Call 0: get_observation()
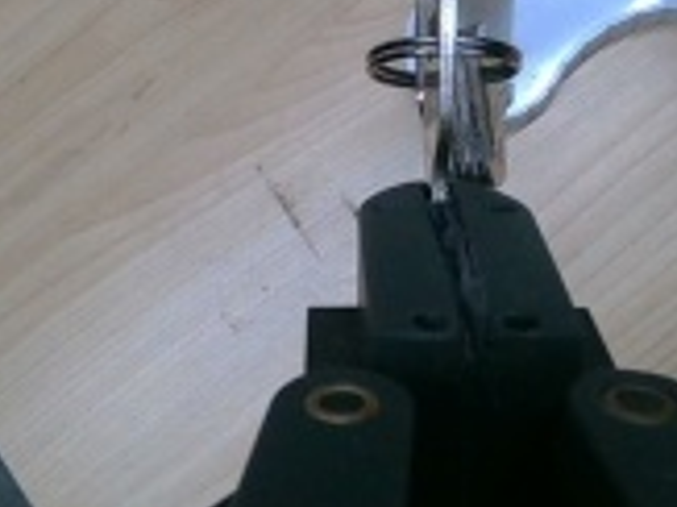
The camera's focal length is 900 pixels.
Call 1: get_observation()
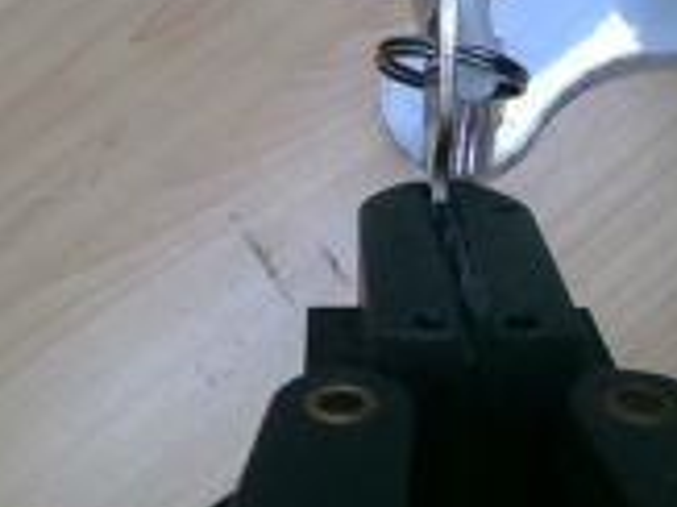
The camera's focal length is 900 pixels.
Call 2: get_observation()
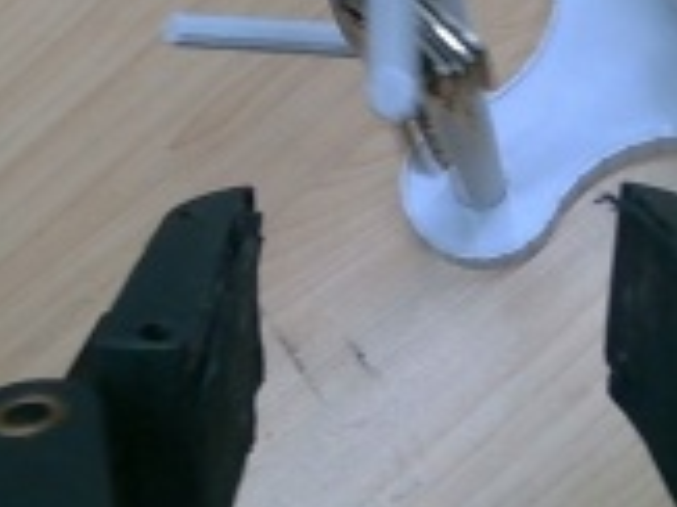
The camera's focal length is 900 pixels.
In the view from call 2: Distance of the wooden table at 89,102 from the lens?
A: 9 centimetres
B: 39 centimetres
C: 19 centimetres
B: 39 centimetres
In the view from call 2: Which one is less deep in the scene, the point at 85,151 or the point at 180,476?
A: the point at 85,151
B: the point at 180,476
B: the point at 180,476
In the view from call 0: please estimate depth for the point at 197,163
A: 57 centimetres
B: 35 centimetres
B: 35 centimetres
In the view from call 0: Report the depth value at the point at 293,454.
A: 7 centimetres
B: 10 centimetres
A: 7 centimetres
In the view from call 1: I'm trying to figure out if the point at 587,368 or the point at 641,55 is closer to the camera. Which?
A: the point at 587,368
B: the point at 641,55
A: the point at 587,368
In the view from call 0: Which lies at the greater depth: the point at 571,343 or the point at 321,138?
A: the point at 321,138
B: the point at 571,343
A: the point at 321,138
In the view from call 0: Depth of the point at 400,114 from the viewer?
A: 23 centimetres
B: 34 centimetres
B: 34 centimetres
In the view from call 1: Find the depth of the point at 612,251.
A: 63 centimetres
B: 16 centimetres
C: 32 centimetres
C: 32 centimetres
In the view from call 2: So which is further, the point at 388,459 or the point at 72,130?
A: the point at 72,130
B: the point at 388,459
A: the point at 72,130
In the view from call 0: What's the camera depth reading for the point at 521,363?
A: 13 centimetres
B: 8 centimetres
B: 8 centimetres
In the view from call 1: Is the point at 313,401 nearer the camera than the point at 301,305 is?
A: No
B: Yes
B: Yes
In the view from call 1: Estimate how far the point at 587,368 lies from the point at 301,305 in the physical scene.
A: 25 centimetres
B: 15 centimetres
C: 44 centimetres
A: 25 centimetres
